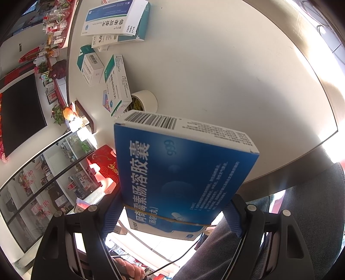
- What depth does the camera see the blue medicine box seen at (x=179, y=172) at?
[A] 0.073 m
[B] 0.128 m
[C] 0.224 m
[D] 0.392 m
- A
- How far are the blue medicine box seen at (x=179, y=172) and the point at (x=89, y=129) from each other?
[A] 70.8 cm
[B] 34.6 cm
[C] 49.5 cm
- C
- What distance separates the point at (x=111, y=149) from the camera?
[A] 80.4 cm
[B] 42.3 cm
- B
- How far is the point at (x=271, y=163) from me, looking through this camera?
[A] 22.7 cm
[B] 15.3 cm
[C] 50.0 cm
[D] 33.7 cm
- B
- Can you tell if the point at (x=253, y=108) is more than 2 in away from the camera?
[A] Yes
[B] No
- A
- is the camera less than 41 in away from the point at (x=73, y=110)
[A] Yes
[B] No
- A
